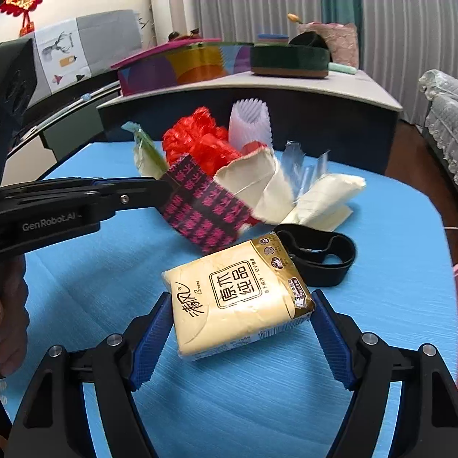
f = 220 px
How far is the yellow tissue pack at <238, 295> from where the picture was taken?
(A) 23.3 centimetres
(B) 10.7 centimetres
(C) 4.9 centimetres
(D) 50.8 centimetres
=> B
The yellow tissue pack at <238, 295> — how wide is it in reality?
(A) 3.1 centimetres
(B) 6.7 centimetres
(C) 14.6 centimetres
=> B
